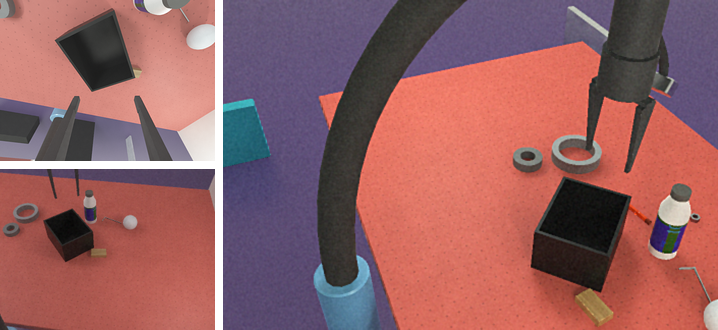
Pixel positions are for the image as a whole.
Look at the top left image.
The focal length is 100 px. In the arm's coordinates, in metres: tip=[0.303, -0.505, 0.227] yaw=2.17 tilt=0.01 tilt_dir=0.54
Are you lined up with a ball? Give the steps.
Ball: pixel (201, 37)
Where the gripper would land: (106, 43)
Gap right in the picture ≈ 0.211 m
Gap up in the picture ≈ 0.029 m
Picture right, in the arm's axes = (cos(yaw), sin(yaw)) = (cos(2.17), sin(2.17)) = (-0.564, 0.826)
Picture up, in the arm's axes = (-sin(yaw), cos(yaw)) = (-0.826, -0.564)
Move = gap right × picture right + gap up × picture up = 0.211 × (-0.564, 0.826) + 0.029 × (-0.826, -0.564) = (-0.143, 0.158) m
Goal = tip + move = (0.303, -0.505) + (-0.143, 0.158) = (0.160, -0.347) m
Distance to move = √((-0.143)² + 0.158²) = 0.213 m
Lined up (within 0.02 m)? 0.213 ≥ 0.02, so no
